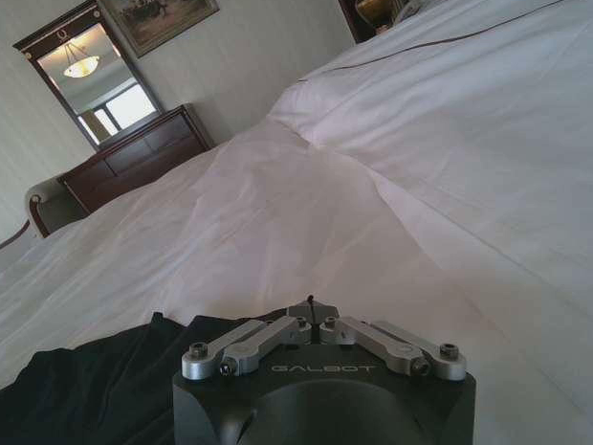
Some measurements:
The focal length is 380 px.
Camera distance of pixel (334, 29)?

3.14m

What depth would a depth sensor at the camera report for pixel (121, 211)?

1.12m

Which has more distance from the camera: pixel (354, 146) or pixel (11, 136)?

Pixel (11, 136)

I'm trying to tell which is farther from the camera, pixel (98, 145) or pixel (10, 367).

Pixel (98, 145)

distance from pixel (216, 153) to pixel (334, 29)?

2.39m

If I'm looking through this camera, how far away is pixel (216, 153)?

1.28m

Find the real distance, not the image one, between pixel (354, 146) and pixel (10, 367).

0.49m

